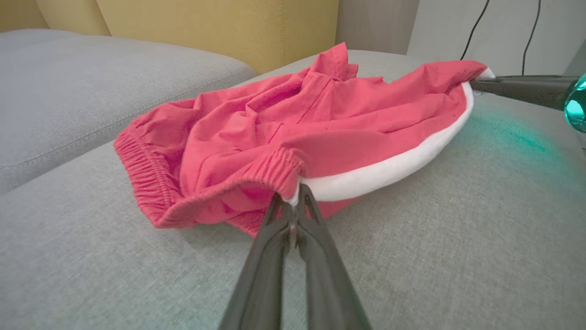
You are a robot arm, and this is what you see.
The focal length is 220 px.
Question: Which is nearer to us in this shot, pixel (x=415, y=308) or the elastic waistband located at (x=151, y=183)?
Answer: Pixel (x=415, y=308).

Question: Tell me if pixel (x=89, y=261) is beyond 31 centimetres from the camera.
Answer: No.

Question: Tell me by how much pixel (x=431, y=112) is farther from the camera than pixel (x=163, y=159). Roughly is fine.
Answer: ~5 centimetres.

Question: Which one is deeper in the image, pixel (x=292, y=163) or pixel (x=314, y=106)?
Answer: Pixel (x=314, y=106).

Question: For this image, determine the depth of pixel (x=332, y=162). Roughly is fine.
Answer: ~13 centimetres.

